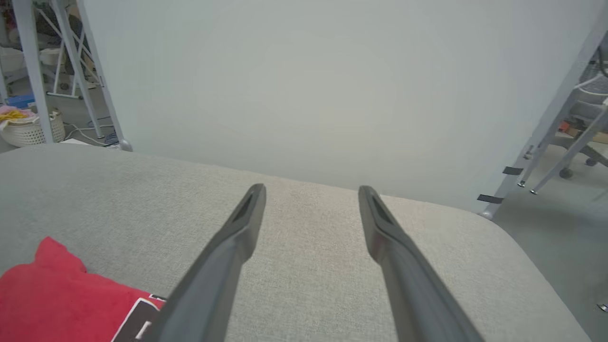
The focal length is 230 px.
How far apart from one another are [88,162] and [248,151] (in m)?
0.376

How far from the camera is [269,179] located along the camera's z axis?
0.469 metres

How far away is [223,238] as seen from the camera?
77 millimetres

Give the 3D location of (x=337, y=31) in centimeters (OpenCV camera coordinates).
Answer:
(7.8, -30.9, 51.2)

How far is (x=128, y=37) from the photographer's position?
0.617 meters

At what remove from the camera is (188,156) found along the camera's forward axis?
78.0 centimetres

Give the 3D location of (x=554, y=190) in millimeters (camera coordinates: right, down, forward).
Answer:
(1540, 123, 1354)

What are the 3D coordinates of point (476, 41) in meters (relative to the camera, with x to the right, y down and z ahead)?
(0.359, -0.268, 0.467)

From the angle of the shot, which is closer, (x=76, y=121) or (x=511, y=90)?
(x=511, y=90)

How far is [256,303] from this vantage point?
0.245 metres

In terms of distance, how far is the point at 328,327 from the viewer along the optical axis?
233 mm

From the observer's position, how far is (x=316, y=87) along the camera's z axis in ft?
1.910

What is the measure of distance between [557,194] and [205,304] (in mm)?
1999

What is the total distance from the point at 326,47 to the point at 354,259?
1.507 ft

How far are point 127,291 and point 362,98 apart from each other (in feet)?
1.832

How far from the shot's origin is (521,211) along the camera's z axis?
1.156 m

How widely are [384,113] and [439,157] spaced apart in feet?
0.623

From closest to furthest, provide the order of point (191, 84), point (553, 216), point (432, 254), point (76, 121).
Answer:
point (432, 254), point (191, 84), point (553, 216), point (76, 121)

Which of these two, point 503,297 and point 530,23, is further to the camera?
point 530,23

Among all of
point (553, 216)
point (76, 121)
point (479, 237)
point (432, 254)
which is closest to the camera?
point (432, 254)

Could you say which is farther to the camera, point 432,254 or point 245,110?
point 245,110

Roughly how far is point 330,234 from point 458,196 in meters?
0.501

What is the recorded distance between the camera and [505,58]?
1.542 ft
